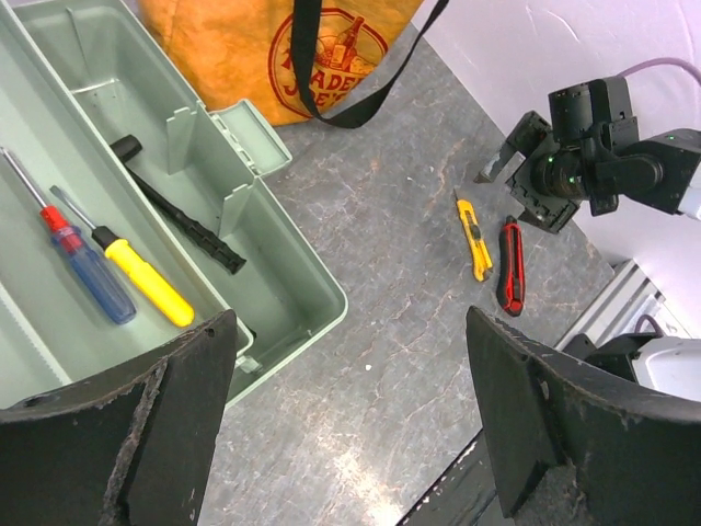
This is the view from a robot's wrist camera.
**my fingertips and the yellow-handled screwdriver at (148, 283), less than 50 cm apart?**
Yes

**Along the tool's pointing axis, how far past the tip is the red-and-blue screwdriver at (85, 266) in cm?**
11.9 cm

**In this wrist-cam shot, is the red-and-blue screwdriver at (85, 266) on the left or the right side of the fingers?**
Left

